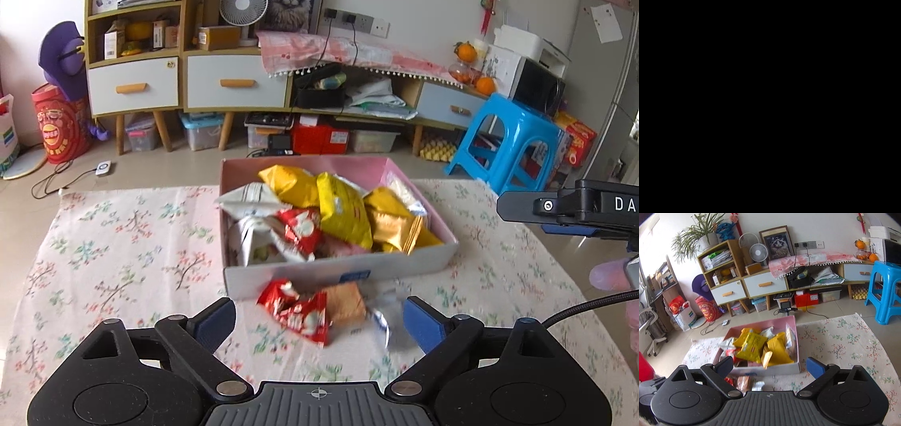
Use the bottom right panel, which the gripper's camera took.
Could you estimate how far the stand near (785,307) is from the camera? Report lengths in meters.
0.978 m
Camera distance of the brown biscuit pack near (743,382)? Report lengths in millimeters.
281 mm
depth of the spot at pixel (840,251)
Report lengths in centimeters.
94.1 cm
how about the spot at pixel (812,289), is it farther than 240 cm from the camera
no
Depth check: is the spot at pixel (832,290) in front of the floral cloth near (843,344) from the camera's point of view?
no
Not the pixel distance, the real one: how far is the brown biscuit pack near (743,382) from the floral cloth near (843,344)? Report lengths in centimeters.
30.1 cm
